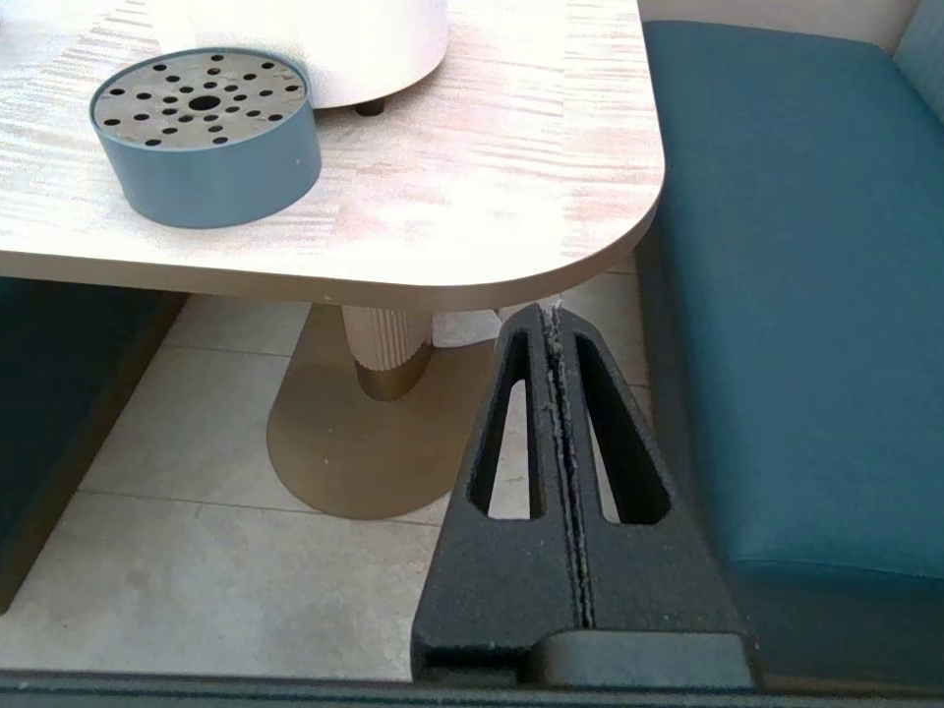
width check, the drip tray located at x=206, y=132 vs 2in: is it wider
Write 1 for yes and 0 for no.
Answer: 1
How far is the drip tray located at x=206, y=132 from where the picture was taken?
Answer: 34.1cm.
